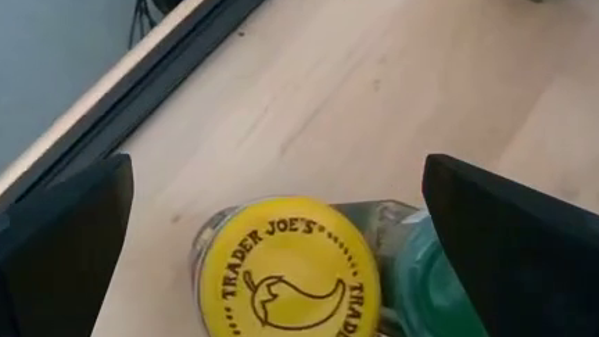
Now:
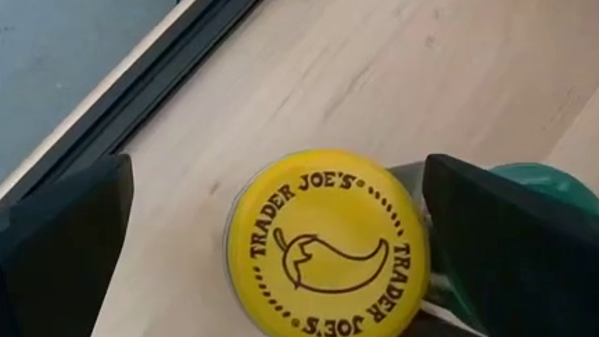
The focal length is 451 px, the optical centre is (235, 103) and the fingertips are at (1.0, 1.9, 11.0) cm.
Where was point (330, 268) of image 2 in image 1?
[294, 306]
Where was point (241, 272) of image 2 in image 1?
[213, 312]
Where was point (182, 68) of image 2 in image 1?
[159, 93]
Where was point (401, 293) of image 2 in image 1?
[355, 328]
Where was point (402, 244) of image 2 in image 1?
[357, 283]
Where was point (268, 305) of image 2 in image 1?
out of view
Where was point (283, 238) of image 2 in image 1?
[252, 279]
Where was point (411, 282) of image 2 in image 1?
[364, 317]
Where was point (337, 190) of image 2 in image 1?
[300, 235]
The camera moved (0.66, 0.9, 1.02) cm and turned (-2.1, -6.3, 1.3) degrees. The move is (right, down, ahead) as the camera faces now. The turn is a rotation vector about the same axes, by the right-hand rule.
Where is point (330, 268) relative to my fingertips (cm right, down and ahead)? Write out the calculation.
Match in image 1: (294, 306)
Lens distortion: small
Corrected for the turn = (294, 306) rotated by (2.1, 6.3, -1.3) degrees = (349, 289)
Parallax in y = 289 − 268 = 21 px
Pixels from centre = 289 − 103 = 186 px
Depth = (focal length × move down − pixels from centre × move ahead) ÷ parallax = (451 × 0.9 − 186 × 1.02) ÷ 21 = (405.9 − 189.72) ÷ 21 = 216.18 ÷ 21 = 10.3 cm
Right of the camera = (x − centre x) × depth ÷ focal length = (330 − 235) × 10.3 ÷ 451 = 2.2 cm
Down from the camera = (y − centre y) × depth ÷ focal length = (268 − 103) × 10.3 ÷ 451 = 3.8 cm
Offset = (right, down, depth) − fingertips = (2.2, 3.8, 10.3) − (1.0, 1.9, 11.0) = (1.2, 1.9, -0.7) cm
Would closing now pinch that exact spot? maybe
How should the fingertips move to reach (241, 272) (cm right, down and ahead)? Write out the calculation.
Match in image 1: (213, 312)
Lens distortion: small
Corrected for the turn = (213, 312) rotated by (2.1, 6.3, -1.3) degrees = (267, 292)
Parallax in x = 267 − 241 = 26 px
Pixels from centre = 267 − 235 = 32 px
Depth = (focal length × move right − pixels from centre × move ahead) ÷ parallax = (451 × 0.66 − 32 × 1.02) ÷ 26 = (297.66 − 32.64) ÷ 26 = 265.02 ÷ 26 = 10.2 cm
Right of the camera = (x − centre x) × depth ÷ focal length = (241 − 235) × 10.2 ÷ 451 = 0.1 cm
Down from the camera = (y − centre y) × depth ÷ focal length = (272 − 103) × 10.2 ÷ 451 = 3.8 cm
Offset = (right, down, depth) − fingertips = (0.1, 3.8, 10.2) − (1.0, 1.9, 11.0) = (-0.9, 1.9, -0.8) cm
Would closing now pinch that exact spot? maybe
